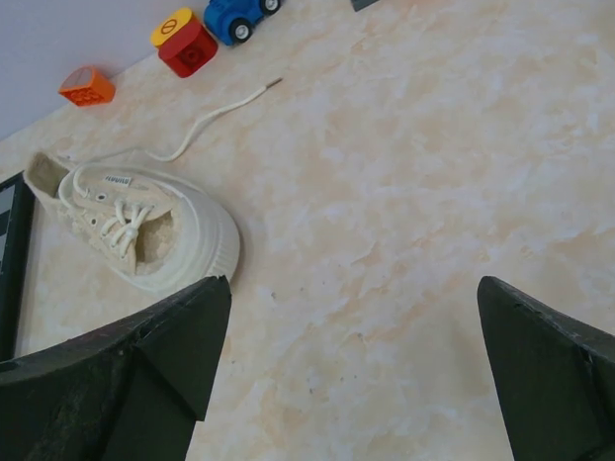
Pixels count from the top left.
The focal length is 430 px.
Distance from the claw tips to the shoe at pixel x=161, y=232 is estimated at 27 cm.
